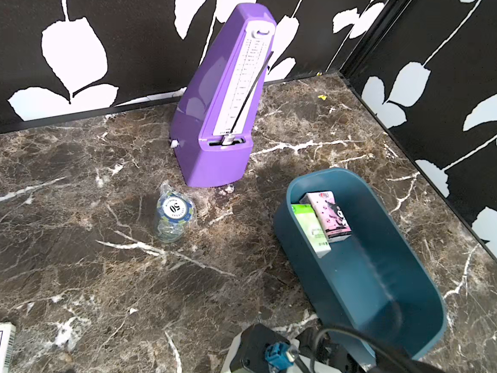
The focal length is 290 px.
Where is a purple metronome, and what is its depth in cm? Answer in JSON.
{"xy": [214, 117], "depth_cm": 34.5}
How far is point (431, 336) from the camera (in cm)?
35.5
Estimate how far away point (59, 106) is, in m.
0.406
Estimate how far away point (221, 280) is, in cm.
36.0
